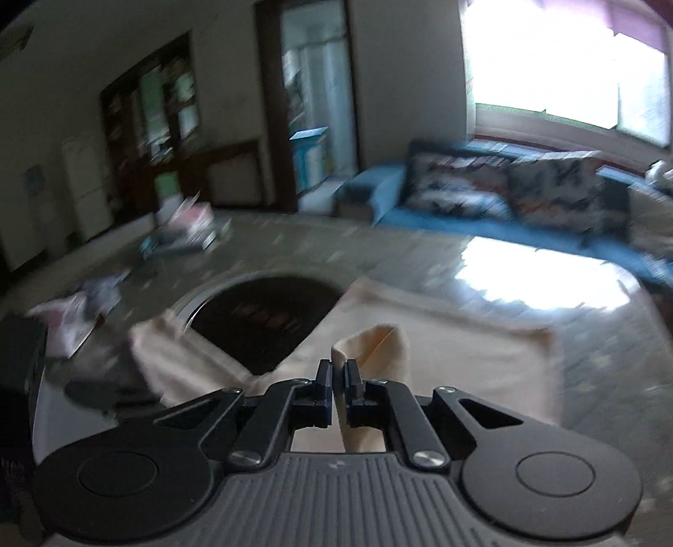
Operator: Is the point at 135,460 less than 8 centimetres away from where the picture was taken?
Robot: yep
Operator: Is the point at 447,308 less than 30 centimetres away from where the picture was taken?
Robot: nope
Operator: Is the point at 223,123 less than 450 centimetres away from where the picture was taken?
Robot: yep
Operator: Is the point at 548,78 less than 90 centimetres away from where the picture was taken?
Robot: nope
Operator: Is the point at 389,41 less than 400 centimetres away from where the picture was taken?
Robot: yep
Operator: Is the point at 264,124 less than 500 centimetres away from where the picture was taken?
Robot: yep
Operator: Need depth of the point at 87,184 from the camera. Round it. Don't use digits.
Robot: two hundred eighty-five centimetres
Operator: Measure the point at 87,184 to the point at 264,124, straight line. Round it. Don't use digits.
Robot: two hundred sixty-four centimetres
